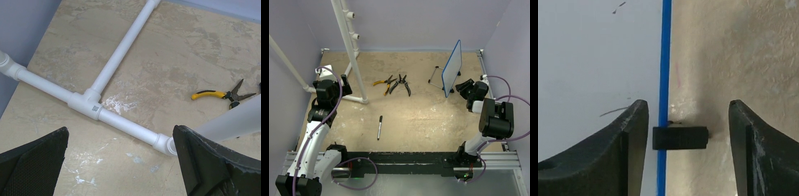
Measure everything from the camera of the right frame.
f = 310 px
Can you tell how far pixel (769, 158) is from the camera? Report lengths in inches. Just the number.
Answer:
3.0
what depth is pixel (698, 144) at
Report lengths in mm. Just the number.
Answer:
181
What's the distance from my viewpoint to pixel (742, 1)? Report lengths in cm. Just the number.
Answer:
17.5
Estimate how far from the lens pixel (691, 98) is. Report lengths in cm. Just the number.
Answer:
20.2
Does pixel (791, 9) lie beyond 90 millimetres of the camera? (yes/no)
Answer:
Yes
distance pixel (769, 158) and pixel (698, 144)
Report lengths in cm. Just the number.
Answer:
10.5
